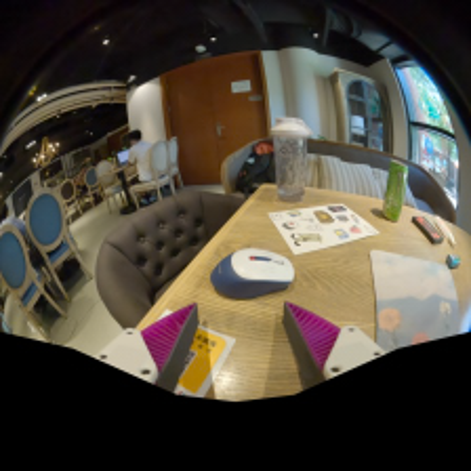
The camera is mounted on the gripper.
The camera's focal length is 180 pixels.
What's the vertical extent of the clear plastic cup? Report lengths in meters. About 0.201 m
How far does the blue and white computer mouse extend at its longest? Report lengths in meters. About 0.109 m
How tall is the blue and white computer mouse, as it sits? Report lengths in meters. About 0.036 m
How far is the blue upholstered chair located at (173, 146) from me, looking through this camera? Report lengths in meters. About 2.710 m
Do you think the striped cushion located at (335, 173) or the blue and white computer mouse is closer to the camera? The blue and white computer mouse
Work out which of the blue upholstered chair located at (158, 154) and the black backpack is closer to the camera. The black backpack
